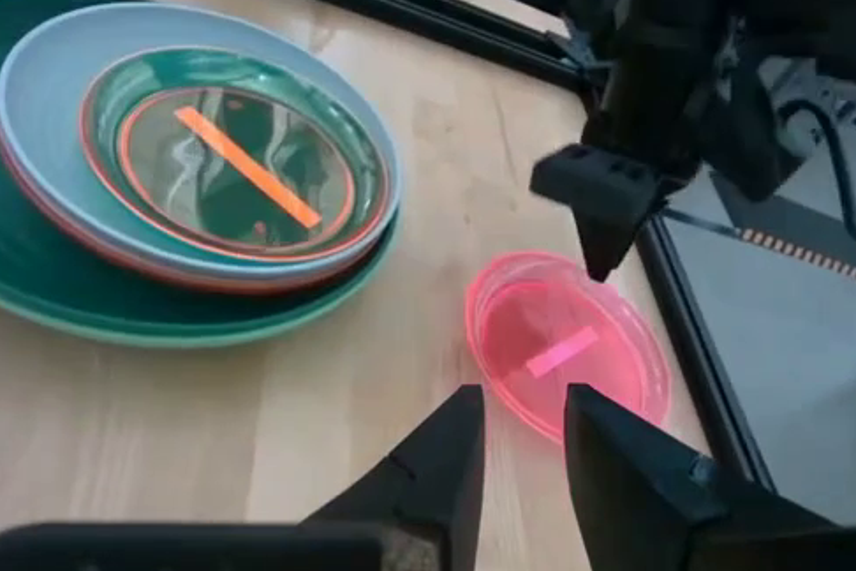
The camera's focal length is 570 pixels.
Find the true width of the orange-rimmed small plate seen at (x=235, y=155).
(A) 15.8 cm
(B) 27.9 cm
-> A
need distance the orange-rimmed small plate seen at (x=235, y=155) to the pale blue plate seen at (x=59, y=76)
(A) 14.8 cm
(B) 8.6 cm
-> B
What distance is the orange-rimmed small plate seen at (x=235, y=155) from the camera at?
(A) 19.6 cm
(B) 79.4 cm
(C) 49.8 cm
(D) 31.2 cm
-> D
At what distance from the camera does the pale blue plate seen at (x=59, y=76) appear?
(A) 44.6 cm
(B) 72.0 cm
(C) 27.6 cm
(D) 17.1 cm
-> C
